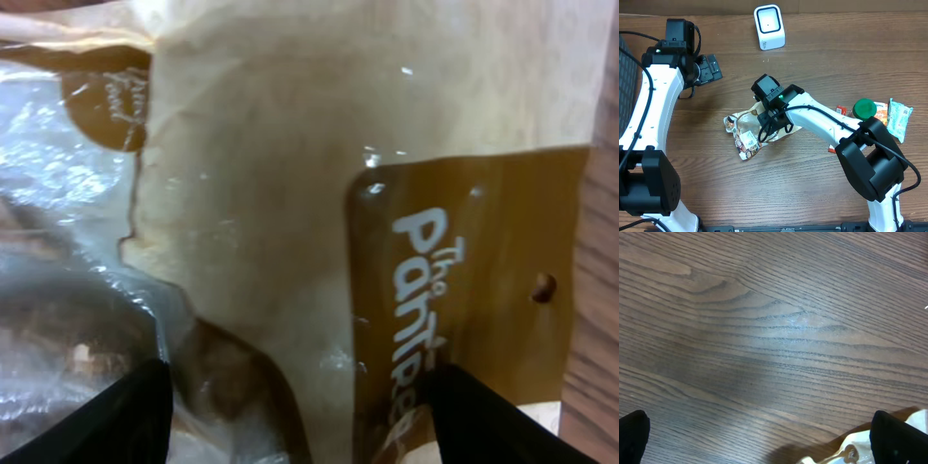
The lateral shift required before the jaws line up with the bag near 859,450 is 5.1 inches right.
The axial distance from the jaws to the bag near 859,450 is 4.2 inches.
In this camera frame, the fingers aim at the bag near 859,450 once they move down.
